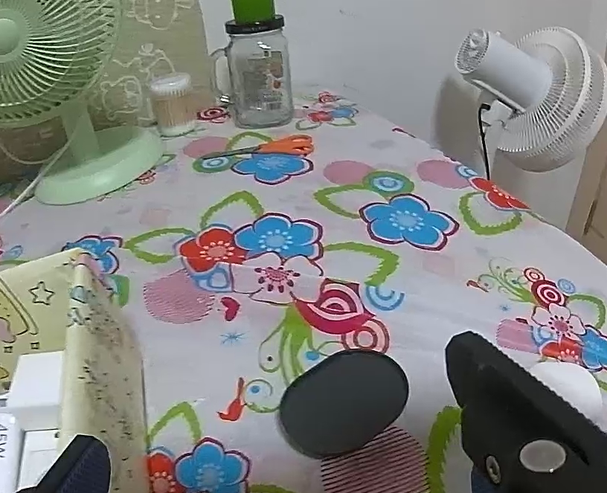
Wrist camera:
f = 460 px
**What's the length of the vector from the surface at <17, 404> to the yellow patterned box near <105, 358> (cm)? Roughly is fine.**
They're about 6 cm apart.

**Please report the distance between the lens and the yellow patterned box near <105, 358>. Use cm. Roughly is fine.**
It's 19 cm away.

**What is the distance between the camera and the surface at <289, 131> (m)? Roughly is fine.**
It's roughly 0.56 m from the lens.

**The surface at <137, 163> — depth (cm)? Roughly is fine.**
50 cm from the camera.

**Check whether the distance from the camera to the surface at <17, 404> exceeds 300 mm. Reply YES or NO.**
NO

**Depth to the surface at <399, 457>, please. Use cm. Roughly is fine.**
The surface at <399, 457> sits about 22 cm away.

